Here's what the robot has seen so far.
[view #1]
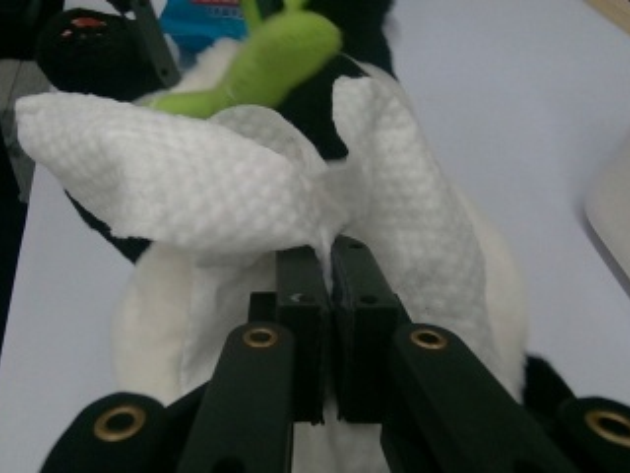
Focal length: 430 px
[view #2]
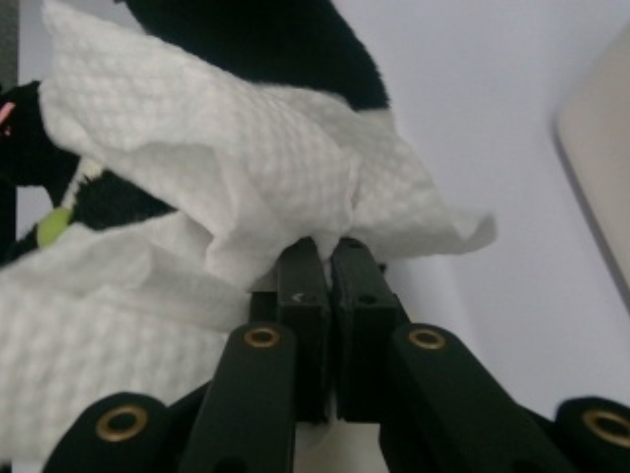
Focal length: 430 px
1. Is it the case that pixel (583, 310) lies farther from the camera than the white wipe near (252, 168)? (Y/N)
Y
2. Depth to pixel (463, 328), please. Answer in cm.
approximately 22.6 centimetres
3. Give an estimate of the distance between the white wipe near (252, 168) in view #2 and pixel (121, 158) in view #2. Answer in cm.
approximately 3.8 centimetres
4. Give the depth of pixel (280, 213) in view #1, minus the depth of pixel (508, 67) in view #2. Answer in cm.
-20.8 centimetres
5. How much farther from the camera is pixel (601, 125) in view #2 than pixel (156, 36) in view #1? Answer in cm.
6.9 centimetres
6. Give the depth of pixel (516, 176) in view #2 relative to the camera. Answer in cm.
approximately 26.7 centimetres
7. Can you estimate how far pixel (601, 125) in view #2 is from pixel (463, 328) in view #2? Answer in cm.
approximately 13.1 centimetres
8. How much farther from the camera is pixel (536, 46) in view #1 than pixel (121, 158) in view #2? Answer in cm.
29.0 centimetres
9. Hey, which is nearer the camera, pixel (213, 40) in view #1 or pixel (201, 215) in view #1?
pixel (201, 215) in view #1
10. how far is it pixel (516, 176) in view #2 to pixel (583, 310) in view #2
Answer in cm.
approximately 8.3 centimetres
